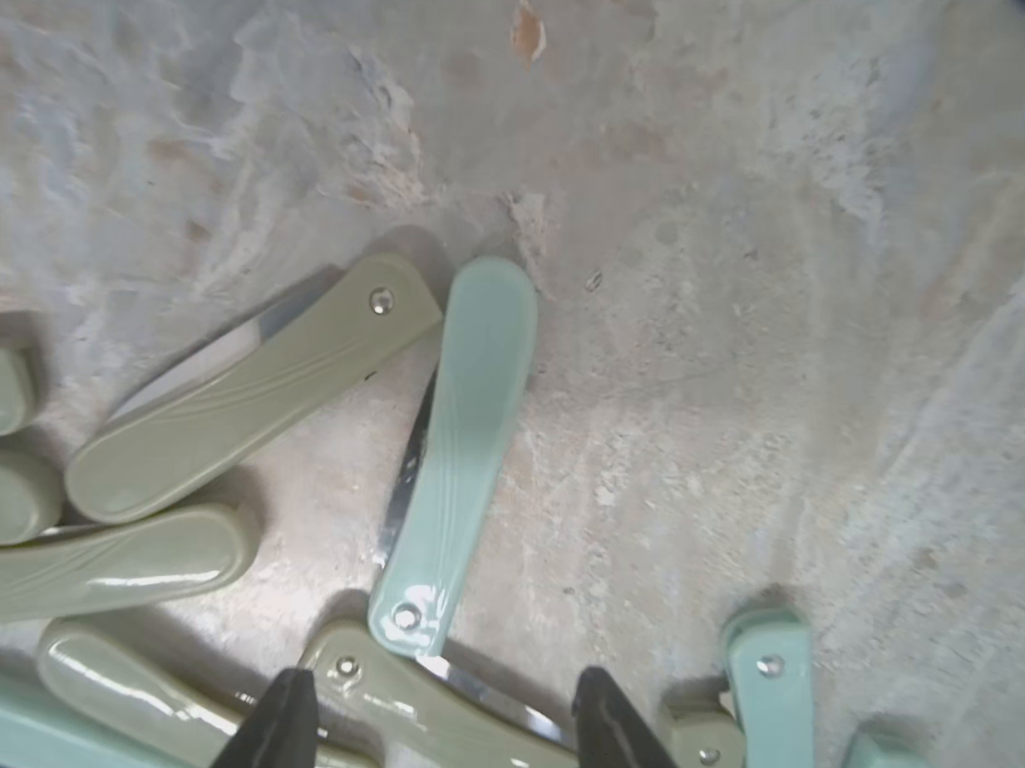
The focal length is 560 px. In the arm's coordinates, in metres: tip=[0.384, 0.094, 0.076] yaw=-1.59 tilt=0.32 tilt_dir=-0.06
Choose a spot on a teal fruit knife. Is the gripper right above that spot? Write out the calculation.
Teal fruit knife: at (458, 450)
Going straight down, the gripper lands at: (442, 540)
Offset right in the image ≈ 0.004 m
Offset up in the image ≈ 0.024 m
Image right, in the arm's axes = (cos(yaw), sin(yaw)) = (cos(-1.59), sin(-1.59)) = (-0.019, -1.000)
Image up, in the arm's axes = (-sin(yaw), cos(yaw)) = (1.000, -0.019)
Move = offset right × image right + offset up × image up = 0.004 × (-0.019, -1.000) + 0.024 × (1.000, -0.019) = (0.024, -0.004) m
Goal = tip + move = (0.384, 0.094) + (0.024, -0.004) = (0.408, 0.090) m
Distance to move = √(0.024² + (-0.004)²) = 0.024 m
Lined up (within 0.02 m)? 0.024 ≥ 0.02, so no
